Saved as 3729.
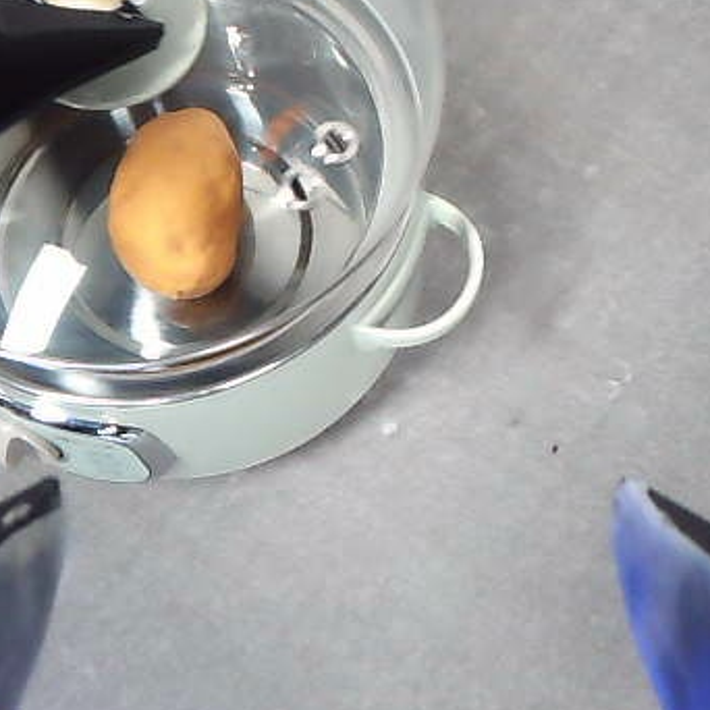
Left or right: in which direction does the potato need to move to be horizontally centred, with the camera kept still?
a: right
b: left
a
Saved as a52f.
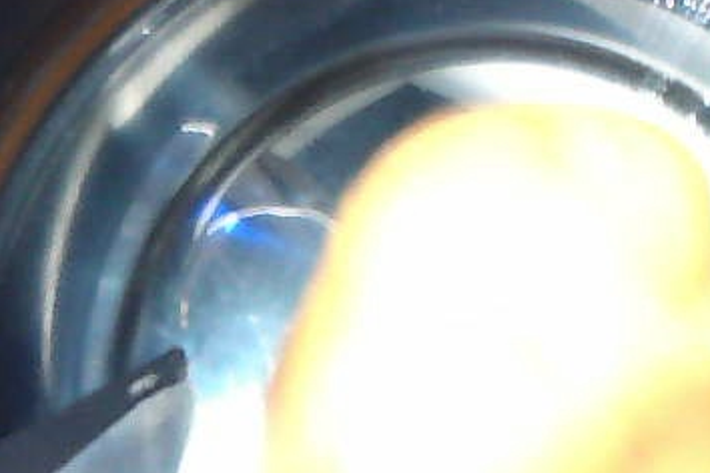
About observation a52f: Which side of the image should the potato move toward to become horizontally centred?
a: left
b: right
a
